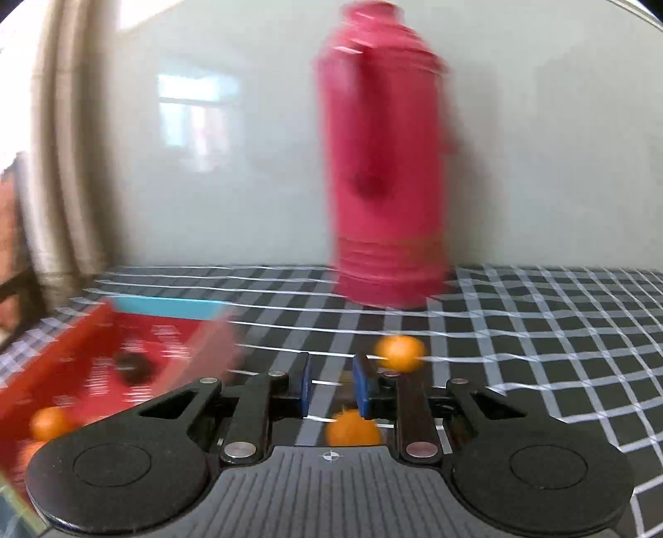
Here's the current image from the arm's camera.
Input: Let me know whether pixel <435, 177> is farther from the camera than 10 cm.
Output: yep
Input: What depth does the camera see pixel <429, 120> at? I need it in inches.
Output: 10.5 in
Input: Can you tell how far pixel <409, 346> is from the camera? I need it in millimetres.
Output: 229 mm
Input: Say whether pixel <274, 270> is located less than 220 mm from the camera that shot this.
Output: nope
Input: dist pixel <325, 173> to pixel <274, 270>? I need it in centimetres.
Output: 16.4 cm
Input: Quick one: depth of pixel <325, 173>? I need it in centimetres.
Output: 43.4 cm
